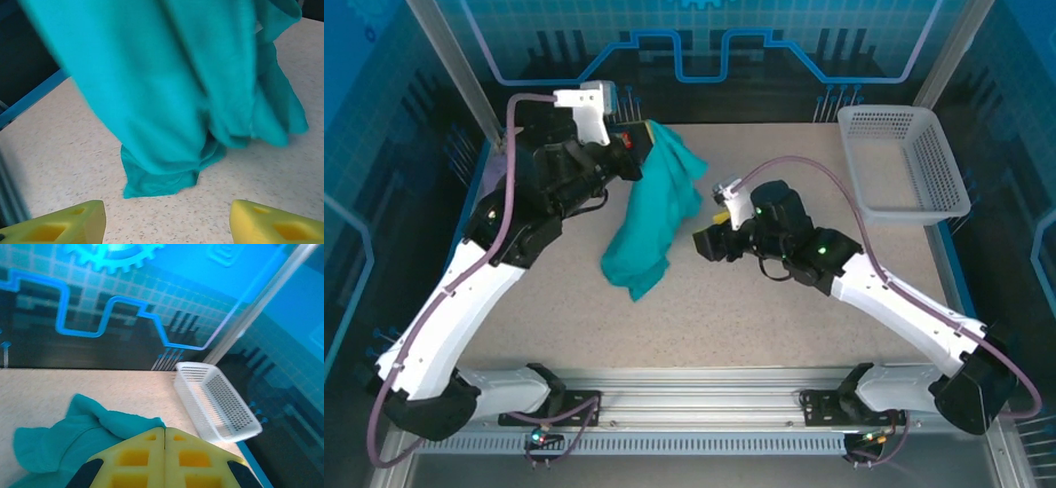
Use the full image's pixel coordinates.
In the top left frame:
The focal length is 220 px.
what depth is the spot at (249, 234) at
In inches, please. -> I'd estimate 2.8 in.
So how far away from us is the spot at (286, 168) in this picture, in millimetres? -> Its depth is about 329 mm.
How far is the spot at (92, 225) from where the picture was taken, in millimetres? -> 79 mm from the camera.
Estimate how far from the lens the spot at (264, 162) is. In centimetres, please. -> Maybe 34.2 cm.
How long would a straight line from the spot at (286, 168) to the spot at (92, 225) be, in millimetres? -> They're about 332 mm apart.
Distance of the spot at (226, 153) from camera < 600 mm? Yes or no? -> yes
